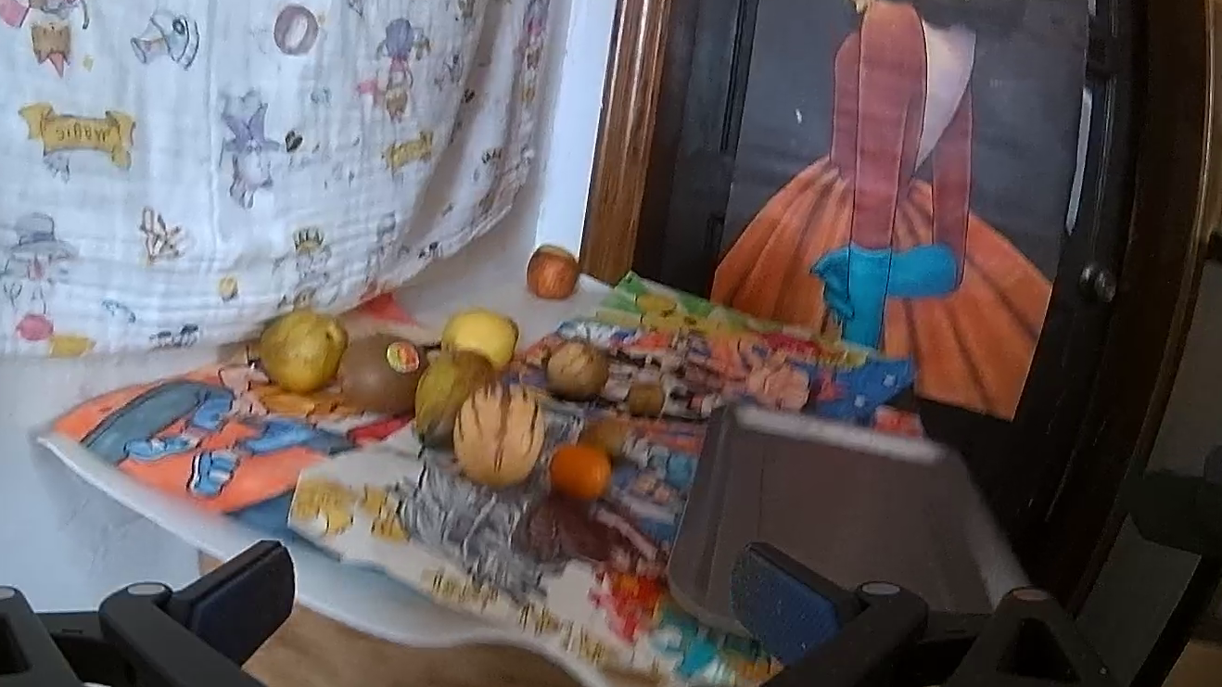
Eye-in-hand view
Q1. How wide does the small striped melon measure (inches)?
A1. approximately 1.8 inches

